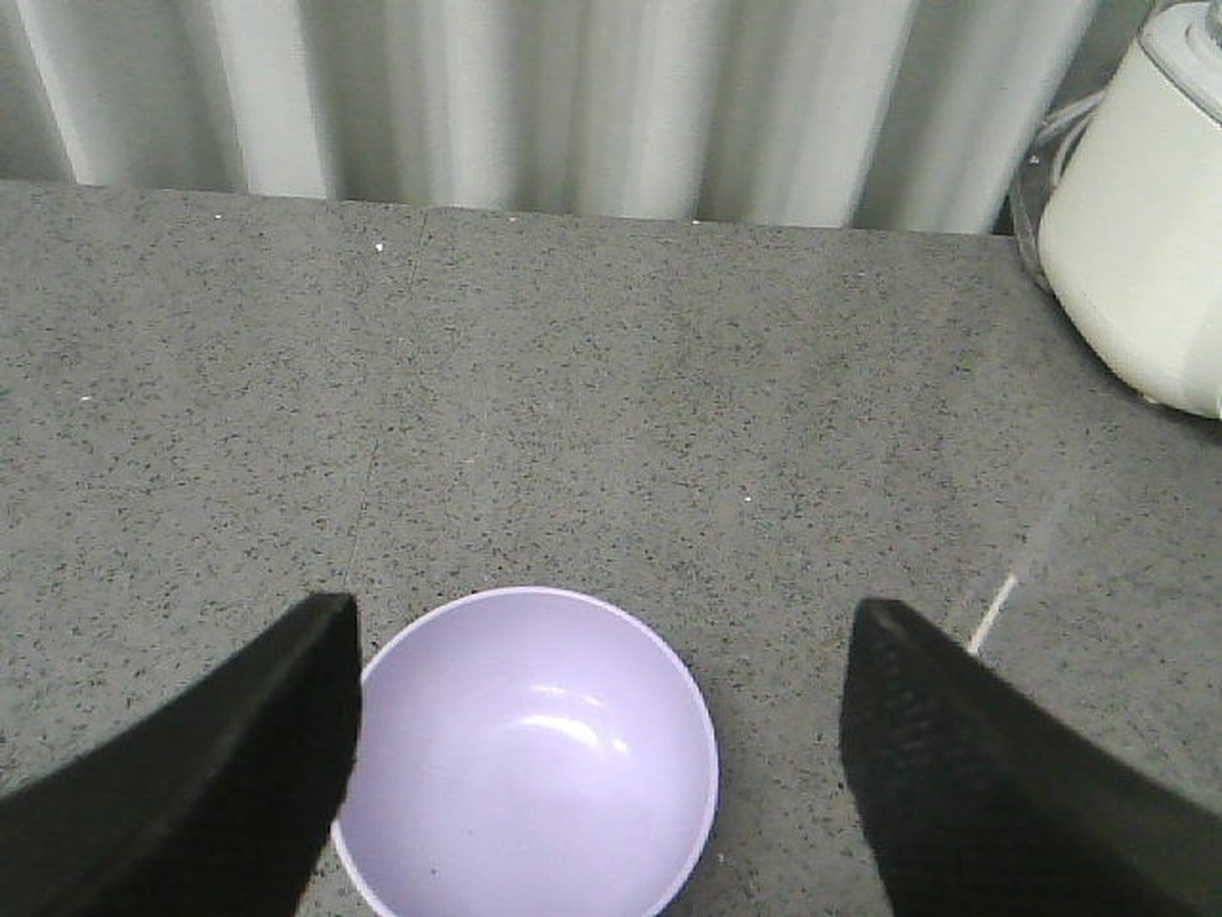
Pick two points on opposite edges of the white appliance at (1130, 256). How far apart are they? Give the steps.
Real size ≈ 18.7 cm
Edges: (1130, 48), (1130, 384)
Apparent size = 384 - 48 = 336 px
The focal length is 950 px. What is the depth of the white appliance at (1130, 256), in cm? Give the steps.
Distance = focal length * real size / apparent size = 950 * 18.7 / 336 = 52.9 cm
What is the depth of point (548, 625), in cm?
37.8
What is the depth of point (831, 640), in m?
0.440
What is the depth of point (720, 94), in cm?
63.3
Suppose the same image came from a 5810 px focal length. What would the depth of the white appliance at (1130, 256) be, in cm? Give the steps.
Distance = focal length * real size / apparent size = 5810 * 18.7 / 336 = 323.4 cm
